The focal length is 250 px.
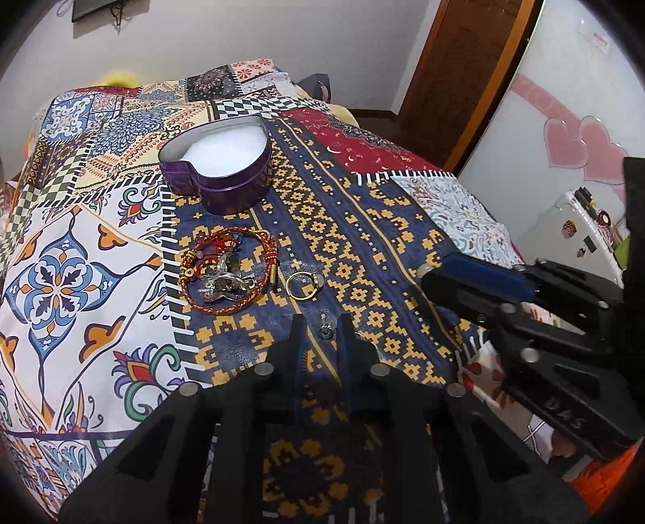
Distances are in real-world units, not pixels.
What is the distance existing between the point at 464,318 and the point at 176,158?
24.0cm

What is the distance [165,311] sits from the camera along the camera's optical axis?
119 mm

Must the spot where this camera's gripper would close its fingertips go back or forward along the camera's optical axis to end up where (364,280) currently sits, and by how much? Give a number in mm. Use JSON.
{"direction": "forward", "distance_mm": 19}

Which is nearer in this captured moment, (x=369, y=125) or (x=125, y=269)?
(x=125, y=269)

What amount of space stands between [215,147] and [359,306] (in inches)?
6.90

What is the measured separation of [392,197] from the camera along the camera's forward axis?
0.639 ft

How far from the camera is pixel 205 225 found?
6.43 inches

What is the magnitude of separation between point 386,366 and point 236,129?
8.79 inches

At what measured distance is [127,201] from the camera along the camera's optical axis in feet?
0.539

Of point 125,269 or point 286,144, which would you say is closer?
point 125,269

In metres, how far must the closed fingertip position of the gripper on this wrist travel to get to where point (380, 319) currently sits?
0.033

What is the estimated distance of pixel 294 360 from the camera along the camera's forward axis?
8.5 cm

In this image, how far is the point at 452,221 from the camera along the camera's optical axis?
0.194 metres

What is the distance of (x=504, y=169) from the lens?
803mm

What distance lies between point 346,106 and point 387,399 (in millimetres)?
2020

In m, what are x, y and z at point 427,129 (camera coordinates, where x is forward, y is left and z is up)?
(1.634, -0.825, 1.023)

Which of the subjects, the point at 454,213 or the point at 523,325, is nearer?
the point at 523,325

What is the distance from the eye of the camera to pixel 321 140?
238mm

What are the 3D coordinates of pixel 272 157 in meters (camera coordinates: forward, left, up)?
(0.217, 0.047, 0.097)

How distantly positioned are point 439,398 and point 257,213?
159 millimetres

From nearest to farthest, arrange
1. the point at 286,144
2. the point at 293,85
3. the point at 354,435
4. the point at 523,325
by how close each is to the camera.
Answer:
the point at 523,325, the point at 354,435, the point at 286,144, the point at 293,85

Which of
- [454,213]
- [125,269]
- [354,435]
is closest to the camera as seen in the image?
[354,435]

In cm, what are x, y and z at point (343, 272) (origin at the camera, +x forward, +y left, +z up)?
(15.2, -1.2, -0.8)

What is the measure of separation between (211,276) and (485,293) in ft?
0.468

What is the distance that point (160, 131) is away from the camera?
8.25 inches

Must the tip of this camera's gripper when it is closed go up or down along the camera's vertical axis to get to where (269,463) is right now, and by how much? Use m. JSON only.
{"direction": "down", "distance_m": 0.056}

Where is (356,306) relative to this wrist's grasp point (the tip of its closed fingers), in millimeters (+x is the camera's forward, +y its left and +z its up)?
(8, -19, 8)
